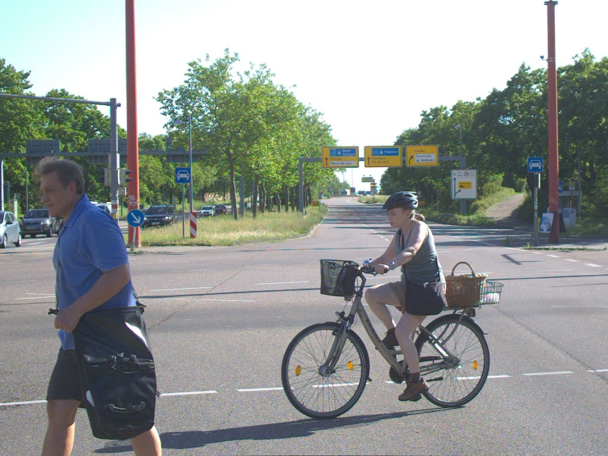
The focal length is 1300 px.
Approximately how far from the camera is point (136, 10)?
47905 mm

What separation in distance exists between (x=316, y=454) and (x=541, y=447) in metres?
1.49

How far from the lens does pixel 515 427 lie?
9.40 metres

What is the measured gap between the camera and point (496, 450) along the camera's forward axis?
27.5ft

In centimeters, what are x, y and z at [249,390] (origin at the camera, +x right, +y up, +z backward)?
(-47, -140, -1124)

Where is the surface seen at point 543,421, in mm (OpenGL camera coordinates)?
(1779, -1427, -9659)

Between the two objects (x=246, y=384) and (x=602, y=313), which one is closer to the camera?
(x=246, y=384)

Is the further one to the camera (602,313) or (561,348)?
(602,313)

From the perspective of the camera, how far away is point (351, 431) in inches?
361

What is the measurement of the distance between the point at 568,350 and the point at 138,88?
117 feet

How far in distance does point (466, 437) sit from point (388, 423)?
78cm

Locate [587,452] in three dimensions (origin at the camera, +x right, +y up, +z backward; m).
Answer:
(1.82, -1.43, -8.35)

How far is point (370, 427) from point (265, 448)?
43.9 inches

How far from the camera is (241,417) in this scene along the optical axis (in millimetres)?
9829

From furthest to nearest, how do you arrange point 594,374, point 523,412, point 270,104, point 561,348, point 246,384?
1. point 270,104
2. point 561,348
3. point 594,374
4. point 246,384
5. point 523,412

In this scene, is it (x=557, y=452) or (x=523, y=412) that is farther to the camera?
(x=523, y=412)

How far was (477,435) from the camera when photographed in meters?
9.03

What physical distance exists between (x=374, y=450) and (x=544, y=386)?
330 centimetres

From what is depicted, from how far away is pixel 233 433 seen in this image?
29.8ft

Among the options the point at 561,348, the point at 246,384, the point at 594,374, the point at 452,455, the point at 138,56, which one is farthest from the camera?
the point at 138,56

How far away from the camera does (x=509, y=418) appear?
9787 millimetres

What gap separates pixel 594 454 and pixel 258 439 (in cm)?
223

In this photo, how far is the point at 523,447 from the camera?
855 centimetres
